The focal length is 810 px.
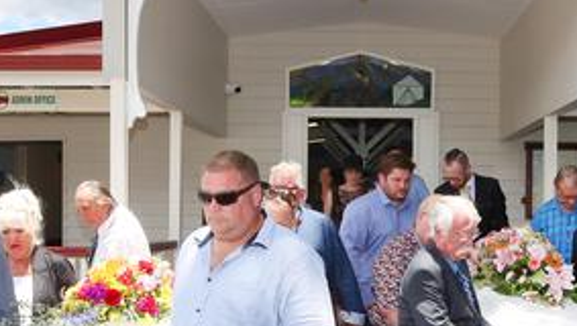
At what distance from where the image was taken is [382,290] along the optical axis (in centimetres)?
412

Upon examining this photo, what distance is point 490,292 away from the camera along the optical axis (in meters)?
4.24

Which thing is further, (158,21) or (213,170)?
(158,21)

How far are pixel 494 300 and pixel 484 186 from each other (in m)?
2.84

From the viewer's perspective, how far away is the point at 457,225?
3.51 meters

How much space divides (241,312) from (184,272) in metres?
0.32

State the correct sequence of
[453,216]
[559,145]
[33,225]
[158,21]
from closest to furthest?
[453,216], [33,225], [158,21], [559,145]

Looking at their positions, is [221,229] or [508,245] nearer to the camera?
[221,229]

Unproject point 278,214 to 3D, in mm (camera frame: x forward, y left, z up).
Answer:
(4306, 49, -277)

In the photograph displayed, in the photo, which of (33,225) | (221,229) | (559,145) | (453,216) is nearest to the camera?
(221,229)

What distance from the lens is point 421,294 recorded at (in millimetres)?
3471

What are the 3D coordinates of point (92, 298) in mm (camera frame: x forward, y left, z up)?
(3666, 861, -603)

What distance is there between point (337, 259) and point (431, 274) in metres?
1.05

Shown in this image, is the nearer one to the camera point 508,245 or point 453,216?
point 453,216

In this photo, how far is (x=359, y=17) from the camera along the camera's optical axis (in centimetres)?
1009

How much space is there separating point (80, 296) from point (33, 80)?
439 centimetres

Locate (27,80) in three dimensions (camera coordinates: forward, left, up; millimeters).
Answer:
(7635, 2347, 742)

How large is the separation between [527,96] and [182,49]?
11.8 ft

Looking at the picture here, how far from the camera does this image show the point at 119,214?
4710 mm

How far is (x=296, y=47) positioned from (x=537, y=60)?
11.5 ft

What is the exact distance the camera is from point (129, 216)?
473cm

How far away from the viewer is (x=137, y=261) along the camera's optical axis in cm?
399

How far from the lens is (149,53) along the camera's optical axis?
6504 mm
